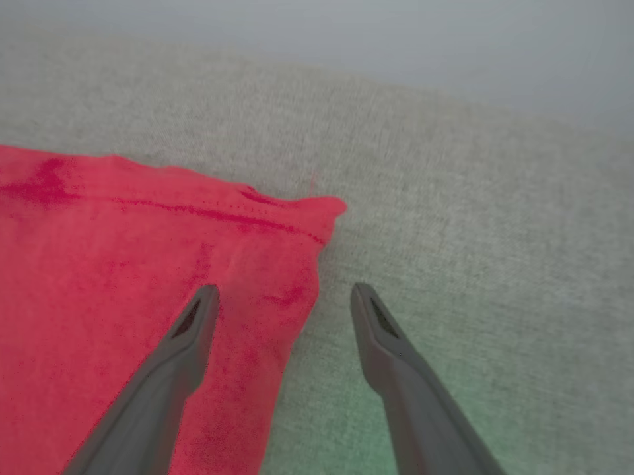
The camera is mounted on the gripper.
Give me the depth of the garment near x=54, y=297. Tell me briefly.
Answer: The estimated depth of the garment near x=54, y=297 from the camera is 0.121 m.
For this image, determine the depth of pixel x=78, y=178. Tell me briefly.
Answer: The range from the camera to pixel x=78, y=178 is 0.136 m.
If I drew a straight line from the garment near x=54, y=297 to pixel x=195, y=119, how long would it be? Tell me briefly.
Answer: A straight line from the garment near x=54, y=297 to pixel x=195, y=119 would be 0.102 m long.
